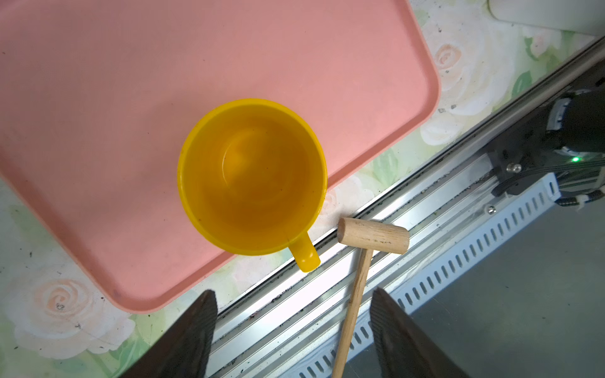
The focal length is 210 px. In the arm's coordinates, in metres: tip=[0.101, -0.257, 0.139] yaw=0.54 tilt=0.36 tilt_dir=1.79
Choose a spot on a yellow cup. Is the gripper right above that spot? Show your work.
Yellow cup: at (252, 177)
Spot straight below the gripper: (287, 255)
Error right in the picture ≈ -0.028 m
Error up in the picture ≈ 0.043 m
Picture right, in the arm's axes = (cos(yaw), sin(yaw)) = (cos(0.54), sin(0.54)) = (0.858, 0.514)
Picture up, in the arm's axes = (-sin(yaw), cos(yaw)) = (-0.514, 0.858)
Move = error right * picture right + error up * picture up = -0.028 * (0.858, 0.514) + 0.043 * (-0.514, 0.858) = (-0.046, 0.023) m
New position = tip + move = (0.101, -0.257) + (-0.046, 0.023) = (0.055, -0.234) m
Length of the move = sqrt((-0.046)^2 + 0.023^2) = 0.051 m
Lined up (within 0.02 m)? 0.051 >= 0.02, so no
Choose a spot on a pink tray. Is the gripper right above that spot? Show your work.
Pink tray: at (98, 97)
Spot straight below the gripper: (287, 255)
Error right in the picture ≈ -0.161 m
Error up in the picture ≈ 0.109 m
Picture right, in the arm's axes = (cos(yaw), sin(yaw)) = (cos(0.54), sin(0.54)) = (0.858, 0.514)
Picture up, in the arm's axes = (-sin(yaw), cos(yaw)) = (-0.514, 0.858)
Move = error right * picture right + error up * picture up = -0.161 * (0.858, 0.514) + 0.109 * (-0.514, 0.858) = (-0.194, 0.011) m
New position = tip + move = (0.101, -0.257) + (-0.194, 0.011) = (-0.093, -0.246) m
Length of the move = sqrt((-0.194)^2 + 0.011^2) = 0.194 m
Lined up (within 0.02 m)? 0.194 >= 0.02, so no
